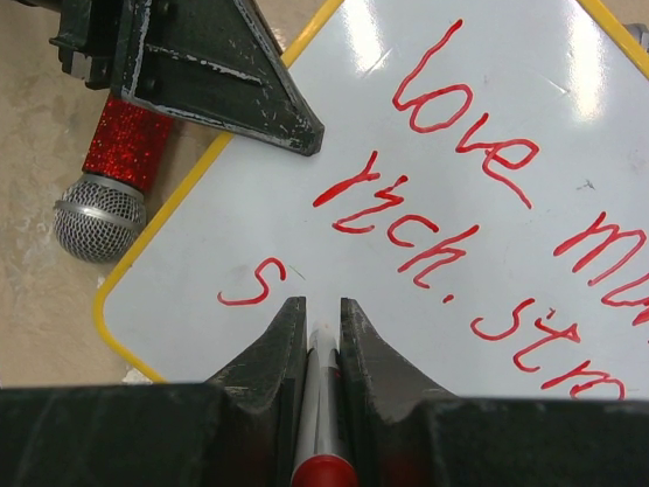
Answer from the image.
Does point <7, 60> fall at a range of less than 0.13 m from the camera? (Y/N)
N
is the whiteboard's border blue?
no, it's yellow
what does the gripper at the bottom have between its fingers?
it's holding a marker with a red end.
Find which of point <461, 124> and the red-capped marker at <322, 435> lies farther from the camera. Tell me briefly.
Point <461, 124>, I'd say.
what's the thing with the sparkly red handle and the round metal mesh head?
a microphone
